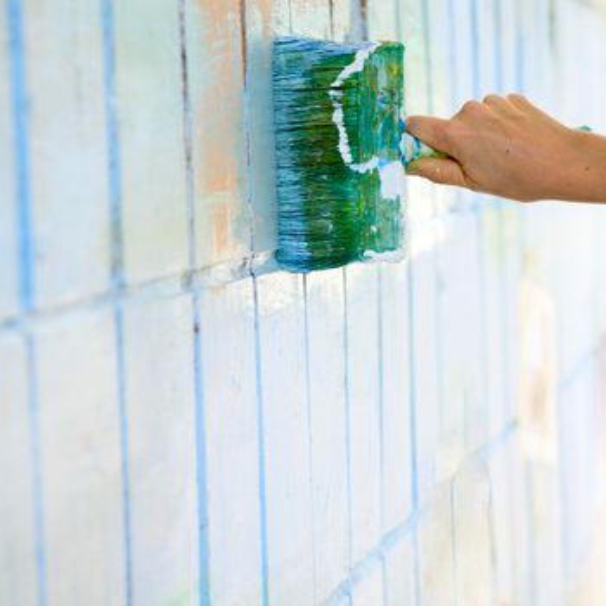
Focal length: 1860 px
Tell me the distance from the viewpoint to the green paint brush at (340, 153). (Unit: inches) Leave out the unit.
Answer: 52.1
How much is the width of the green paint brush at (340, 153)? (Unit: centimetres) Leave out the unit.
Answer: 16.0
